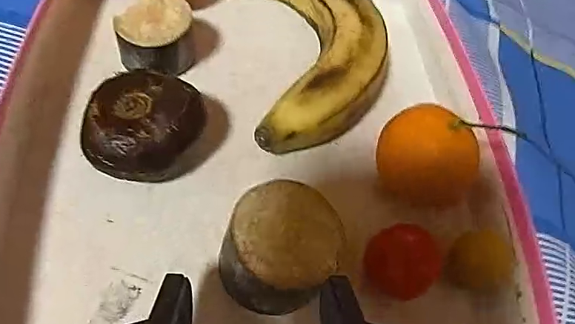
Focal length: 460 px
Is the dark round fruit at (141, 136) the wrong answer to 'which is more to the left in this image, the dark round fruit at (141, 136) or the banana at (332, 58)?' No
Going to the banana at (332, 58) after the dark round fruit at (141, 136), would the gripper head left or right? Right
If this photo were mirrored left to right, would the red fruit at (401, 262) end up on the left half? Yes
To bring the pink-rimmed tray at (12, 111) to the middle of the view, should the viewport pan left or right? Left
